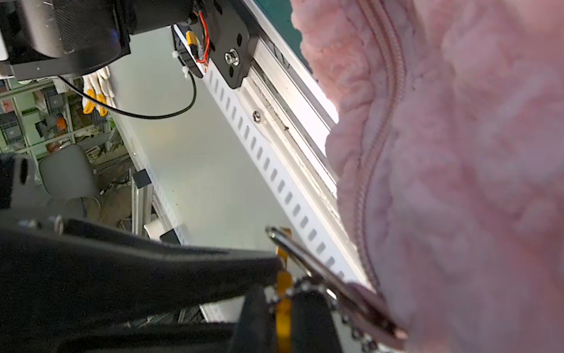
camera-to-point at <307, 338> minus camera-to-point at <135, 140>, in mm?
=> Approximately -684 mm.
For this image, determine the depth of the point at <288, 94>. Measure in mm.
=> It's 277 mm away.
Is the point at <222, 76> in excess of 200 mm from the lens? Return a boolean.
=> True
